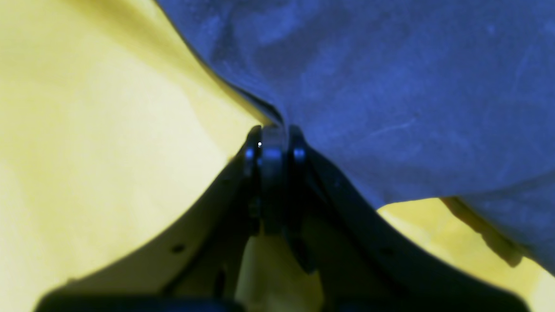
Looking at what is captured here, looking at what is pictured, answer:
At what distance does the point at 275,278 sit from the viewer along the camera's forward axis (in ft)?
0.43

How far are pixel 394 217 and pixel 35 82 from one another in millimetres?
161

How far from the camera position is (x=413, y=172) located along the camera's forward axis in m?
0.12

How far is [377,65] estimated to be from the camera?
119 mm

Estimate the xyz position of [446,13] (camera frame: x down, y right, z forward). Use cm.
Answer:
(-6.9, 8.2, 12.4)

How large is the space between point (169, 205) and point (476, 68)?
165 millimetres

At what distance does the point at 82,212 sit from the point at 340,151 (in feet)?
0.38

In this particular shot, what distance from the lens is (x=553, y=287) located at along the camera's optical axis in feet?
0.56

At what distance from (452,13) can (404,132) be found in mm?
64

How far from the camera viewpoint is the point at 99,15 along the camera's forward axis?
9.7cm

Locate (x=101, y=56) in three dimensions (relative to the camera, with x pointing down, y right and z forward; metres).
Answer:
(-0.038, -0.067, 0.099)

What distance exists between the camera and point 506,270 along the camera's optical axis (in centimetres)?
16.0

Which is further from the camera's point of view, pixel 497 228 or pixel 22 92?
pixel 497 228

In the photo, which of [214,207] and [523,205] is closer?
[214,207]

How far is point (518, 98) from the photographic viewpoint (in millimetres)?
135

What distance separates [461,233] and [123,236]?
6.92 inches

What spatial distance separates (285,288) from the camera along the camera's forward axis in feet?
0.43

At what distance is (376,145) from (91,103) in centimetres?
12.0

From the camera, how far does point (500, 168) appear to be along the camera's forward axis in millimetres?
127

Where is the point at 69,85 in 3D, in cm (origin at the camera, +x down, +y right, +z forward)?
(-2.7, -7.9, 9.9)

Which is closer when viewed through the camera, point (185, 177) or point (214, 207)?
point (214, 207)
